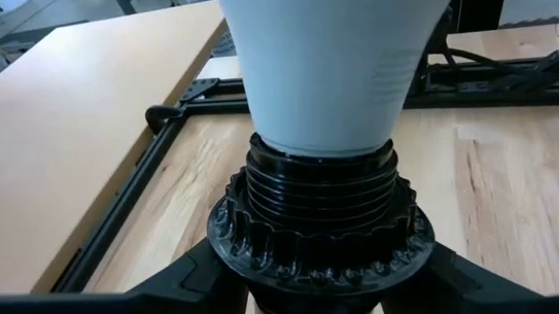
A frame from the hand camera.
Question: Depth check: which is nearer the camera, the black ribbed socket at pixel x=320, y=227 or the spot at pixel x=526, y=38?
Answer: The black ribbed socket at pixel x=320, y=227

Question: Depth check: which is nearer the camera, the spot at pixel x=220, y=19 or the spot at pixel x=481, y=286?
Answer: The spot at pixel x=481, y=286

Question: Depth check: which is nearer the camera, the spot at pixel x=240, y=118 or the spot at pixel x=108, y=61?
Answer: The spot at pixel x=240, y=118

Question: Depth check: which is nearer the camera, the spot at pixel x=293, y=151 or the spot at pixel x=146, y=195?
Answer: The spot at pixel x=293, y=151

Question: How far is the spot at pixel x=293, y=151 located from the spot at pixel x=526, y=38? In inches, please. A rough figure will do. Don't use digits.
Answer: Twenty-three inches

